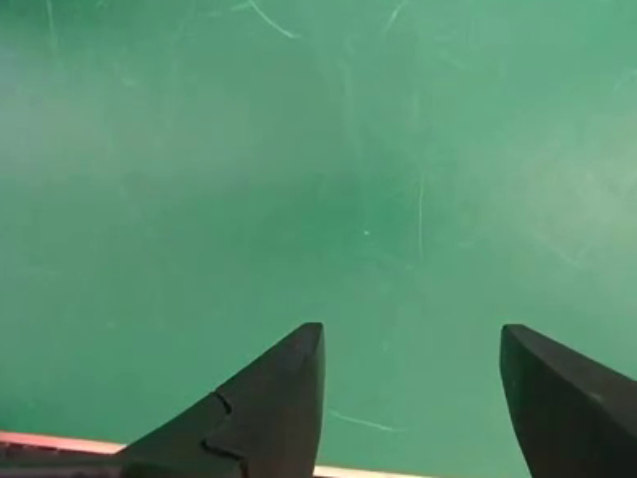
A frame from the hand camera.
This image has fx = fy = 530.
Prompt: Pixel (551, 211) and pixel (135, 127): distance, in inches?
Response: 7.4 inches.

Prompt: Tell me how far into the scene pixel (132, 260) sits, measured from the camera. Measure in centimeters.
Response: 24.5 centimeters.

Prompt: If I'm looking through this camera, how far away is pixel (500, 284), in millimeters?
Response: 237 millimeters.

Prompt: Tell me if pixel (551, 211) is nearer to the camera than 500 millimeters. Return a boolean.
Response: True

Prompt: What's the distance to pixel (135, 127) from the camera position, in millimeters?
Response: 235 millimeters.

